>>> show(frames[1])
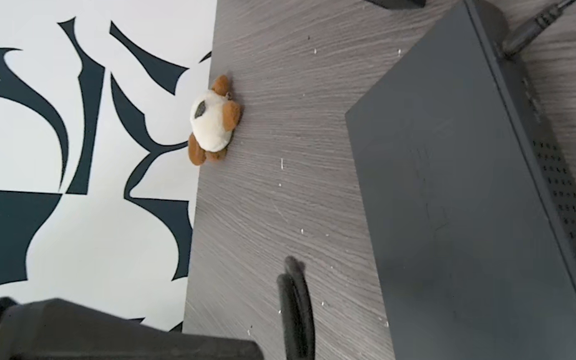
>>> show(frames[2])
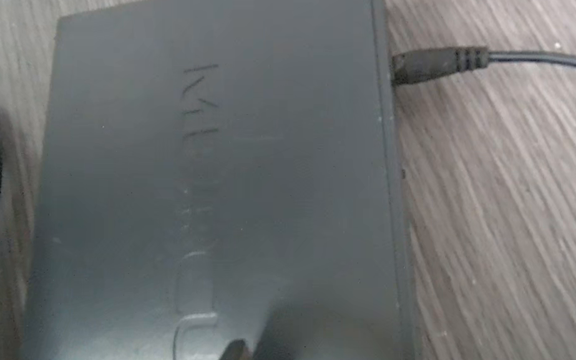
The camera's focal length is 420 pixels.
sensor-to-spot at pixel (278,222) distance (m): 0.10
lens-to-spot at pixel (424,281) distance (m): 0.11
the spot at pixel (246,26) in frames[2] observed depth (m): 0.12
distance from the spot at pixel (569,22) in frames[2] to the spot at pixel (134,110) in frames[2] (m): 0.13
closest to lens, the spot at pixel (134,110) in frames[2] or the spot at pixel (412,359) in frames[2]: spot at pixel (412,359) in frames[2]
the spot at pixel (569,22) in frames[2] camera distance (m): 0.11
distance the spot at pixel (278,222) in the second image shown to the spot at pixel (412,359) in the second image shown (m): 0.04
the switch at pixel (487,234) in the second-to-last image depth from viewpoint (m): 0.16
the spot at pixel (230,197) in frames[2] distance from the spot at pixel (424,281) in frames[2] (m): 0.06
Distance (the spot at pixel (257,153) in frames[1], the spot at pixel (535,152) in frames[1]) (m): 0.31
